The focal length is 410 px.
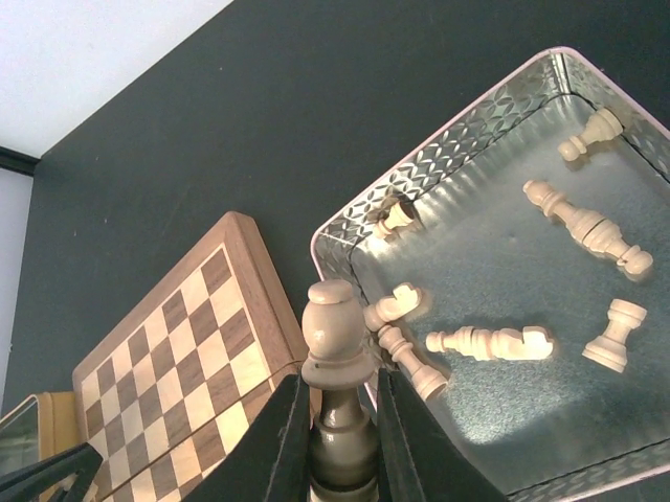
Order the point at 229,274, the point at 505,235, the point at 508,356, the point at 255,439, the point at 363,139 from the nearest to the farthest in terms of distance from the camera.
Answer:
the point at 255,439, the point at 508,356, the point at 505,235, the point at 363,139, the point at 229,274

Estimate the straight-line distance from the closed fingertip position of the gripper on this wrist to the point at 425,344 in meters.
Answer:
0.162

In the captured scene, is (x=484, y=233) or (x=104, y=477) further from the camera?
(x=104, y=477)

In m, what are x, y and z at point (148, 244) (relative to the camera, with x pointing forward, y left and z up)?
(0.454, 0.203, 0.009)

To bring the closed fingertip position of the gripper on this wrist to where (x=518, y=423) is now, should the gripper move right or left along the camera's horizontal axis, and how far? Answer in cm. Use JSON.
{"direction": "right", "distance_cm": 9.4}

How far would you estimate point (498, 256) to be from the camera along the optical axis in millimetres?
232

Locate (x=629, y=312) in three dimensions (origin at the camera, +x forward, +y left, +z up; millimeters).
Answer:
(182, -135, -27)

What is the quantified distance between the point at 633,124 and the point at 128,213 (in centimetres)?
49.5

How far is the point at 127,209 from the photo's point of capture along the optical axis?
0.499m

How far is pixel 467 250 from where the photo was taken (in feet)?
0.799

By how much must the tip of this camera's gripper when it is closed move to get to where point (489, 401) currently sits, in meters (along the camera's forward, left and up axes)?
(0.124, -0.083, -0.047)

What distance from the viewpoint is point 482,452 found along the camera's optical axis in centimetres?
21.7

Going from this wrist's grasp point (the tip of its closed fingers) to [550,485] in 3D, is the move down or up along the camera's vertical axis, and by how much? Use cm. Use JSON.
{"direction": "down", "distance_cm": 7.5}

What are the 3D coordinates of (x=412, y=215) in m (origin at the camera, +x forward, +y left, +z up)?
(0.260, -0.052, 0.023)

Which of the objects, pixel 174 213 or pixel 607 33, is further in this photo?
pixel 174 213

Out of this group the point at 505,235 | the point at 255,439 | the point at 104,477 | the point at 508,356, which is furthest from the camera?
the point at 104,477

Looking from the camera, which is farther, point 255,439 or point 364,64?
point 364,64

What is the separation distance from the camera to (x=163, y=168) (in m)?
0.467

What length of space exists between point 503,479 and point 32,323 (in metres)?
0.661

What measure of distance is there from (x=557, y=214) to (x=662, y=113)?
2.74 inches

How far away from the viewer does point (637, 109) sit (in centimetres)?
16.6

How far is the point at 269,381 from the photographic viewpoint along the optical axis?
11.16 inches

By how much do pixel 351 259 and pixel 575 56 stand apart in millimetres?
170

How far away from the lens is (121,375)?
1.284ft

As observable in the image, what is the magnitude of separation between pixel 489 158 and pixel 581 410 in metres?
0.144

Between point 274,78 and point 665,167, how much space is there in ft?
1.021

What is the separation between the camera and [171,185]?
1.479 feet
